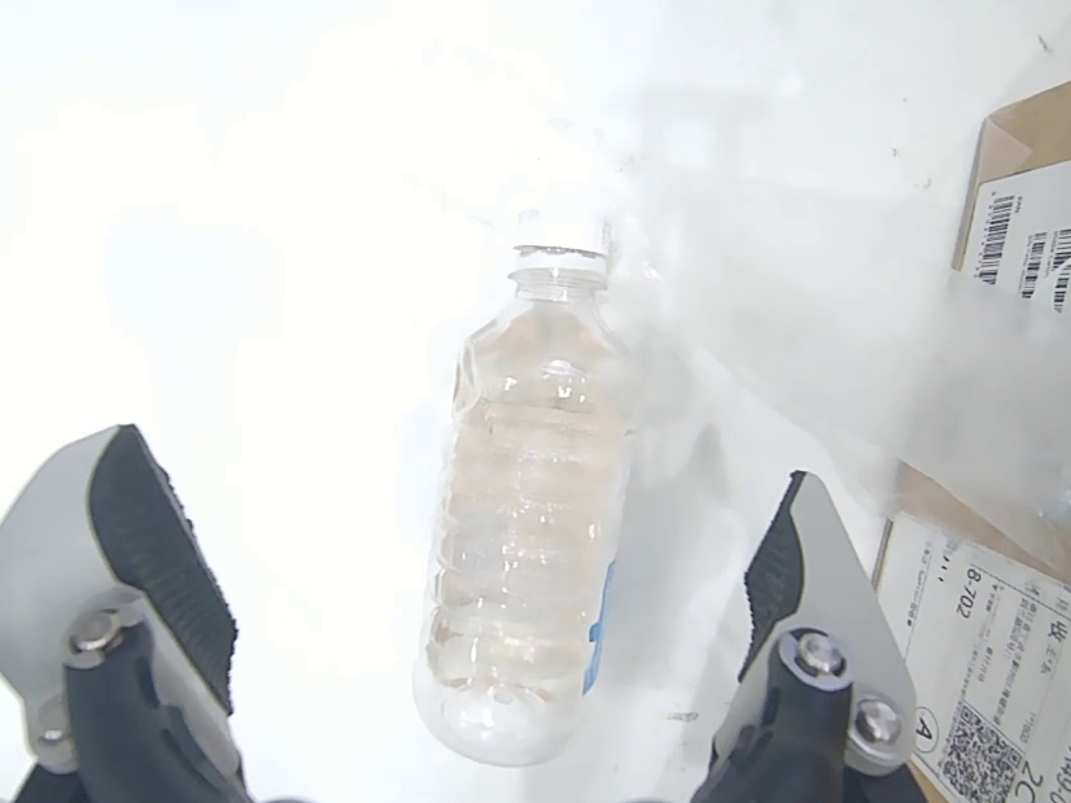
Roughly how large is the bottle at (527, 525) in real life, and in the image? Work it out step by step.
Real size ≈ 17.6 cm
Endpoints: (496, 763), (570, 209)
Size in pixels = √((570 − 496)² + (763 − 209)²) = 559 px
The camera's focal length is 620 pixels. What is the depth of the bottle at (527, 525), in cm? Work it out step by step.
Distance from the camera = focal length × real size / size in pixels = 620 × 17.6 / 559 = 19.5 cm
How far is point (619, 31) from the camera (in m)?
0.210
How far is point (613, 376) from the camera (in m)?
0.187
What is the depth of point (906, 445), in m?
0.232
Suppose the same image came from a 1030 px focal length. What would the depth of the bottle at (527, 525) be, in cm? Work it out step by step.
Distance from the camera = focal length × real size / size in pixels = 1030 × 17.6 / 559 = 32.4 cm
